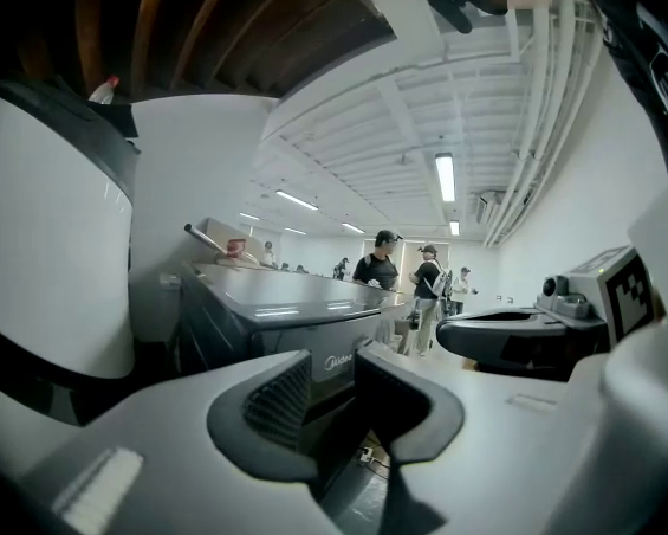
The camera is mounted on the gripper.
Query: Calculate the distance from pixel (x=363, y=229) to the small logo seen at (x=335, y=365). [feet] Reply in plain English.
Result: The distance separating pixel (x=363, y=229) and the small logo seen at (x=335, y=365) is roughly 14.8ft.
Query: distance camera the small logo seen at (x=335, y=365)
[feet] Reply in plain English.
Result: Relative to the camera, the small logo seen at (x=335, y=365) sits at a depth of 0.6ft.
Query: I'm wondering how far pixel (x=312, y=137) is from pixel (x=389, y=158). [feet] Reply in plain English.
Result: The straight-line distance between pixel (x=389, y=158) and pixel (x=312, y=137) is 3.7ft.
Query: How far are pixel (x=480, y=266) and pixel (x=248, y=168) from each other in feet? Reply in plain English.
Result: Between pixel (x=480, y=266) and pixel (x=248, y=168), the distance is 15.5ft.
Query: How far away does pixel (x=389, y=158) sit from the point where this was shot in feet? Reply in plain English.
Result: The distance from the camera to pixel (x=389, y=158) is 7.6ft.
